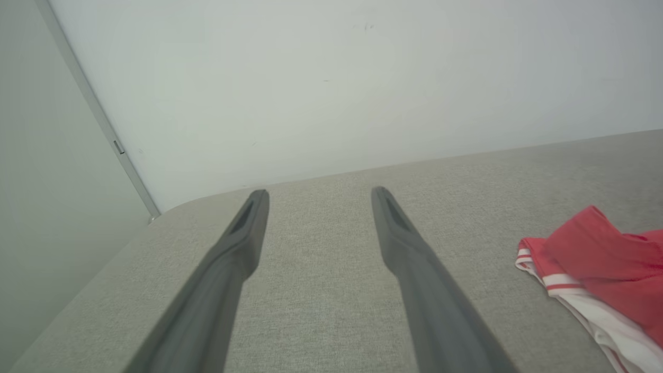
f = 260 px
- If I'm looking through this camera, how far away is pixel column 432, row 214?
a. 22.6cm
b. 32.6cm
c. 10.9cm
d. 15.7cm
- b
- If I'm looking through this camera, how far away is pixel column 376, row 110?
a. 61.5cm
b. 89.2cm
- a
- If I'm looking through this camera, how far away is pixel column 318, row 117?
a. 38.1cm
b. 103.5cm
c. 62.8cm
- c
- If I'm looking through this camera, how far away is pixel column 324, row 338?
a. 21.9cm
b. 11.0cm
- a
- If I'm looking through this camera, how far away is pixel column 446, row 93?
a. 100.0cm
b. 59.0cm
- b
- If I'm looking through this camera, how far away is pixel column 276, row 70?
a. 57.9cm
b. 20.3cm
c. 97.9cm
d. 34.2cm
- a
